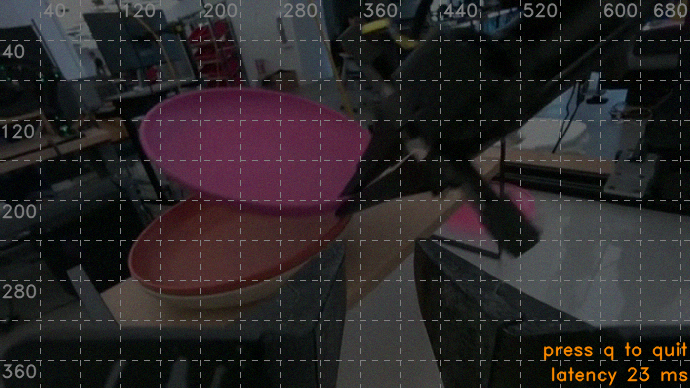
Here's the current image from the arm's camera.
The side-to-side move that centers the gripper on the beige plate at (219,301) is 9.9cm left.
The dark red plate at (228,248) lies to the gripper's left.
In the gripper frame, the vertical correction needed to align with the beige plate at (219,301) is 9.4cm down.
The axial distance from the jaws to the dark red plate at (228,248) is 17.3cm.
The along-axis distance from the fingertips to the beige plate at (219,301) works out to 10.3cm.
